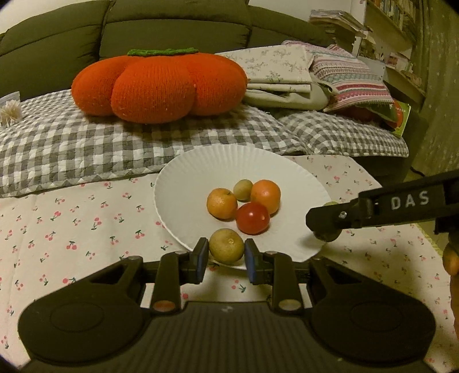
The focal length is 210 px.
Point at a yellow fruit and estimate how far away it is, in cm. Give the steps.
Location: (225, 242)
Endpoints: (215, 231), (236, 261)
Apparent size = √((236 - 215)² + (261 - 231)²) = 37 px
Actual size ≈ 2.6 cm
Depth = focal length · actual size / apparent size = 210 · 2.6 / 37 = 14.8 cm
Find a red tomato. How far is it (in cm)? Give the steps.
Location: (252, 215)
Endpoints: (236, 224), (268, 212)
Apparent size = √((268 - 236)² + (224 - 212)²) = 34 px
Actual size ≈ 3.6 cm
Depth = focal length · actual size / apparent size = 210 · 3.6 / 34 = 22.2 cm
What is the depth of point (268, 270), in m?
0.101
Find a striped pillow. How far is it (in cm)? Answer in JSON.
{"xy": [333, 65], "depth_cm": 52.2}
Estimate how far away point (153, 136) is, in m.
0.310
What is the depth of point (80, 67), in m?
0.535
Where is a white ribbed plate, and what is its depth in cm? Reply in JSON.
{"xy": [185, 182], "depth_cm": 26.2}
